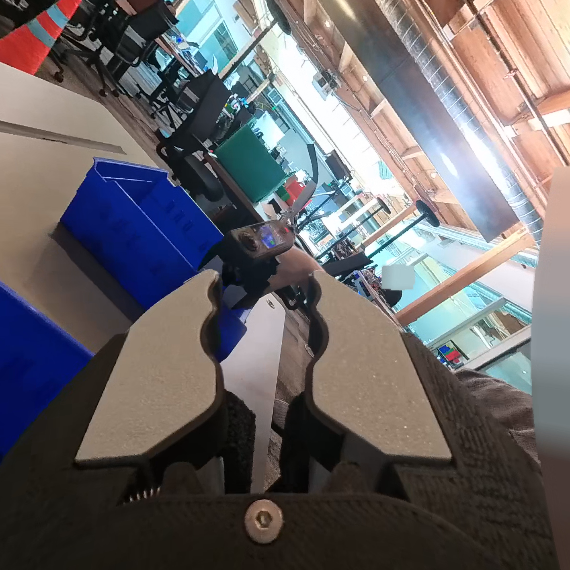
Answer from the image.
[INFO] distance from camera to the spot at (533, 25): 3223 millimeters.
[INFO] distance from camera to the spot at (142, 421): 66 millimeters.
[INFO] distance from camera to the spot at (159, 11): 3047 millimeters.
[INFO] distance from camera to the spot at (169, 429): 64 millimeters.
[INFO] distance from camera to the spot at (474, 87): 3648 millimeters.
